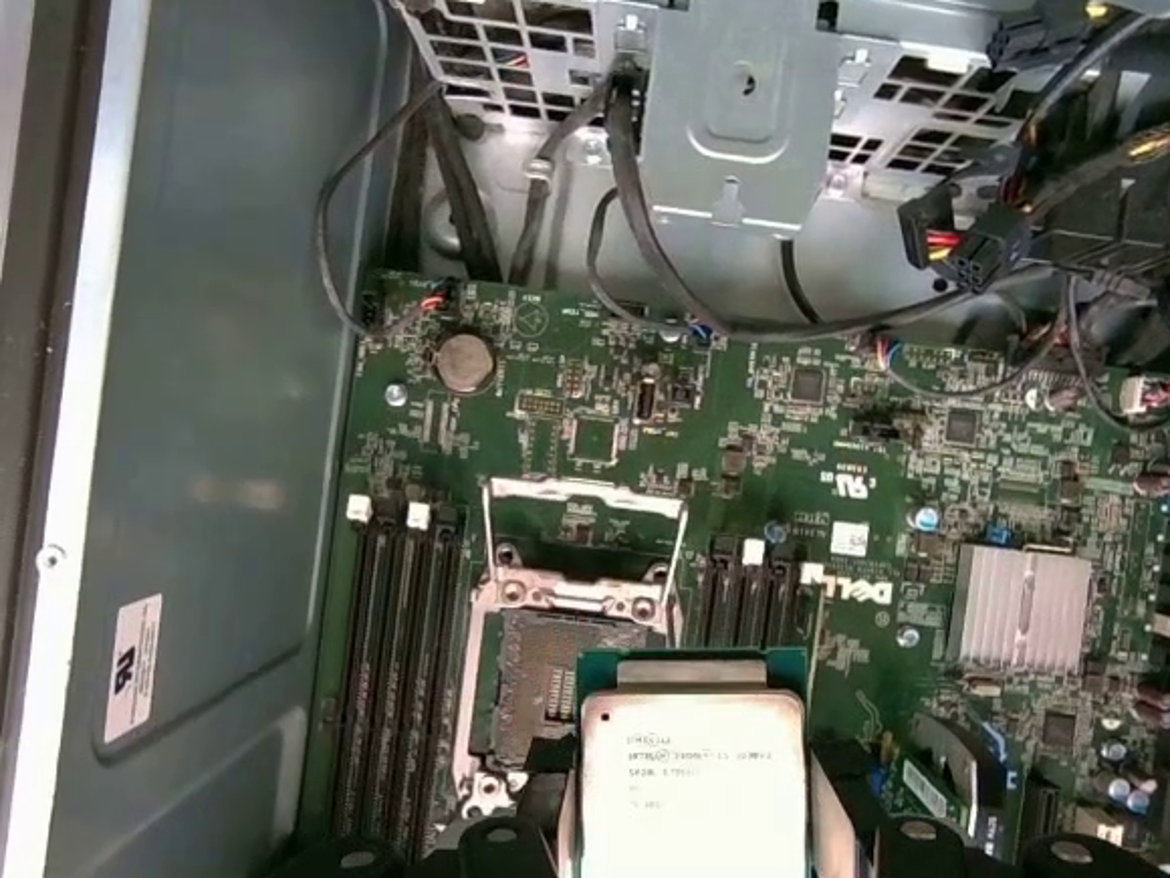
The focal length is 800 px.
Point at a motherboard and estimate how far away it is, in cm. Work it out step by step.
Position in the image: (813, 521)
Edges: (331, 556), (1161, 649)
Apparent size = sqrt((1161 - 331)^2 + (649 - 556)^2) = 835 px
Physical size: about 30.5 cm
Distance from the camera = focal length * physical size / apparent size = 800 * 30.5 / 835 = 29.2 cm
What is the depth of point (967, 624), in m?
0.280
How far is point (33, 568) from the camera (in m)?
0.137
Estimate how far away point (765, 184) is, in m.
0.206
